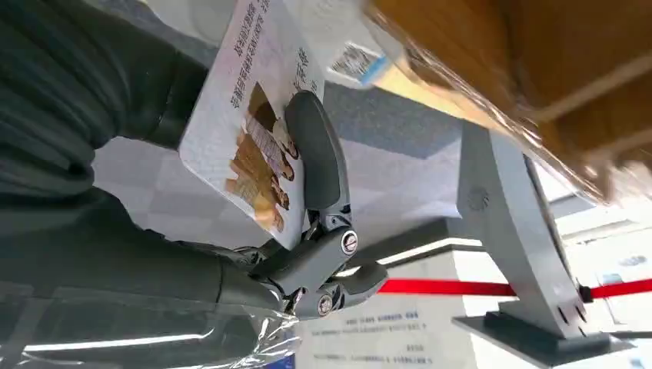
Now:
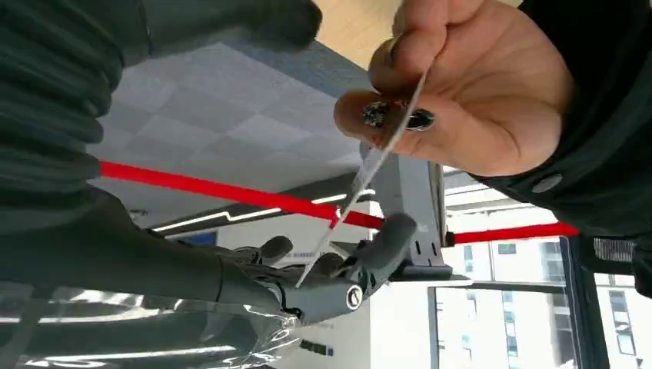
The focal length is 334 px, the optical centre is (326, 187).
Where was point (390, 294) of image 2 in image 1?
[499, 355]
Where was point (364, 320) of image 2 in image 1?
out of view
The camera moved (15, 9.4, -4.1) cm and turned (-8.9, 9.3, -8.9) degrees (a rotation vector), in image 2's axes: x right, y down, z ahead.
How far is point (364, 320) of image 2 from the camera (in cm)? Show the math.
Match in image 1: out of view, so can't triangulate
Estimated depth ≈ 300.8 cm
